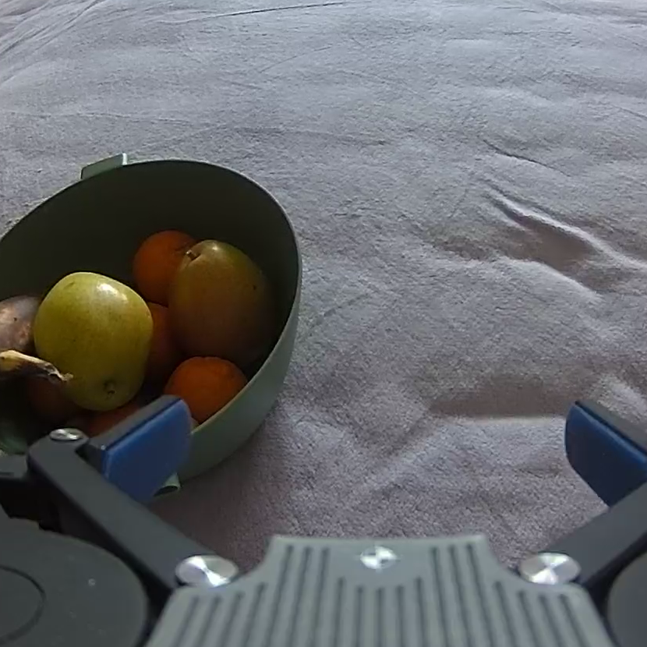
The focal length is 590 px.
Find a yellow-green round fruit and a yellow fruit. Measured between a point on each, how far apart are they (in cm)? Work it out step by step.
Yellow-green round fruit: pixel (91, 325), depth ≈ 24.2 cm
Yellow fruit: pixel (221, 293), depth ≈ 28.7 cm
Offset across the image ≈ 5.3 cm
Depth offset = 28.7 - 24.2 = 4.5 cm
Total distance = √(offset across the image² + depth offset²) = √(5.3² + 4.5²) = 7.0 cm
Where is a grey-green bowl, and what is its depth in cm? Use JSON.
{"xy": [91, 227], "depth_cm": 33.3}
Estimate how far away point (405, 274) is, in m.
0.366
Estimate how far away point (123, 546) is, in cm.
6.2
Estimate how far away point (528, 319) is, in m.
0.335
